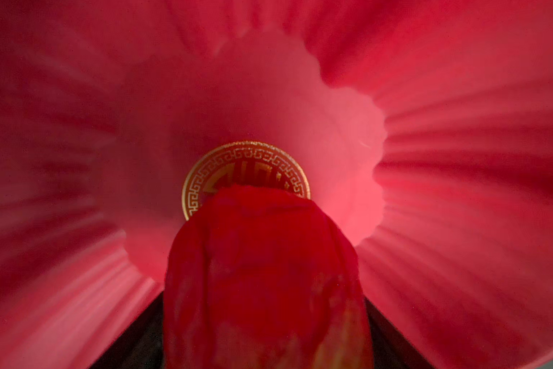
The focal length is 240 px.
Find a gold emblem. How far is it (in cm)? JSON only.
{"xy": [242, 162], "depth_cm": 10.6}
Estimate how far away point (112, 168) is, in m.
0.104
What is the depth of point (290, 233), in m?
0.072
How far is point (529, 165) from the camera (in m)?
0.081
